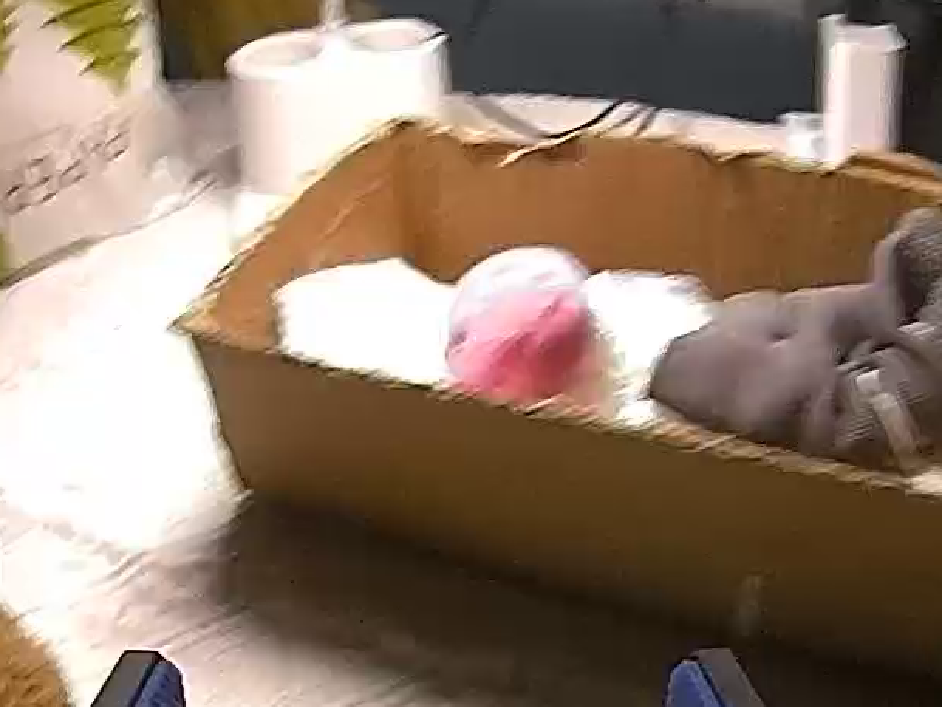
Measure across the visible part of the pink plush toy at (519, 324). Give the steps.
Actual size ~ 3.6 cm
Edges: (449, 324), (593, 324)
Apparent size = 593 - 449 = 144 px
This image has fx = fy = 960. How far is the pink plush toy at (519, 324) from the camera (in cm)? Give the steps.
Depth = focal length * actual size / apparent size = 960 * 3.6 / 144 = 24.0 cm
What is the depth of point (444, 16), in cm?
55.0
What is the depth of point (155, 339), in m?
0.345
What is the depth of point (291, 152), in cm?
39.1
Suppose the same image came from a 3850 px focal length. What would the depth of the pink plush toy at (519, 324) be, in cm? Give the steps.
Depth = focal length * actual size / apparent size = 3850 * 3.6 / 144 = 96.2 cm
